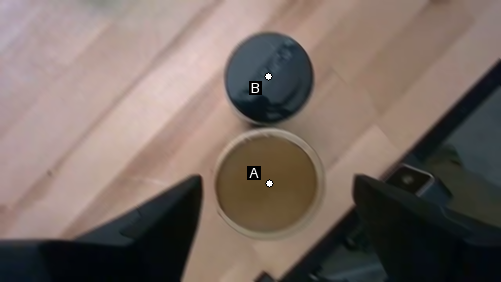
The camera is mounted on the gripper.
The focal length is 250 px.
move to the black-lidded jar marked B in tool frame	0 centimetres left, 4 centimetres up and 3 centimetres forward
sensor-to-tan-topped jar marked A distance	13 centimetres
